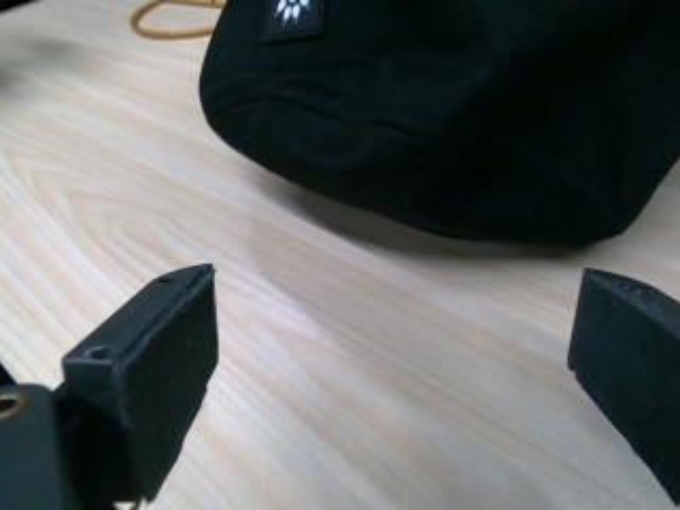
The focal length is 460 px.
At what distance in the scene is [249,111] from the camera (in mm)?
160

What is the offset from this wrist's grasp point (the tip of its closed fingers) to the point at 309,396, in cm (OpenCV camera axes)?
(-2.0, 3.7, 2.9)

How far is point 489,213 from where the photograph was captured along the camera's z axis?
0.485 ft

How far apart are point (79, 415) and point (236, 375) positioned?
90 millimetres

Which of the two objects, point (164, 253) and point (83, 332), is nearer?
point (83, 332)

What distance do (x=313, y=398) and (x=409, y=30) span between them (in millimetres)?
110

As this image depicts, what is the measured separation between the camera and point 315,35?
0.14m

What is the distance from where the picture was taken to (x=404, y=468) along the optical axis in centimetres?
12.2

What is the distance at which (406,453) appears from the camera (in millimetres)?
125

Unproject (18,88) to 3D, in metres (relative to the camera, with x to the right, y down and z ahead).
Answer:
(-0.254, -0.132, 0.366)

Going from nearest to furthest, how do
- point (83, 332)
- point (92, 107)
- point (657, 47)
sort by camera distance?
point (657, 47) < point (83, 332) < point (92, 107)

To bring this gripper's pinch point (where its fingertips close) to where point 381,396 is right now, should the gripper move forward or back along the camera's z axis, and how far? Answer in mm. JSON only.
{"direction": "forward", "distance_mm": 26}

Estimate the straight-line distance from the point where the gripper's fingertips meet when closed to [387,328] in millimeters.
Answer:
46

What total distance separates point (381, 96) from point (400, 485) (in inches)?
4.25

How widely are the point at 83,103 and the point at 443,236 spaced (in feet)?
0.93

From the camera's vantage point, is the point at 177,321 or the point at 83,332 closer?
the point at 177,321

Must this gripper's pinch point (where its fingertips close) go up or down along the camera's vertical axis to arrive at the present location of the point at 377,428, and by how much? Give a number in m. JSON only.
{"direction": "down", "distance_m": 0.043}

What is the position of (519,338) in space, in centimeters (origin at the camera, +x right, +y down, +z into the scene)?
(5.6, 2.6, 14.4)

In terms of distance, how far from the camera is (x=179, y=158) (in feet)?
0.83

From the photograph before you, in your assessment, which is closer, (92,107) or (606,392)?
(606,392)

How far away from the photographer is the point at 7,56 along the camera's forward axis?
429 millimetres

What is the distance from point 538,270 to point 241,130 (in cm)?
11.7

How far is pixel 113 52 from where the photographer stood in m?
0.40

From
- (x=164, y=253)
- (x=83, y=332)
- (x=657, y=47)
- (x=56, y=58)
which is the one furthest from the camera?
(x=56, y=58)

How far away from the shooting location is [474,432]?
12.6 centimetres

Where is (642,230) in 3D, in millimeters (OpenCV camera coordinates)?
(113, -9, 170)

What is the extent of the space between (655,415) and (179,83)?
1.095ft
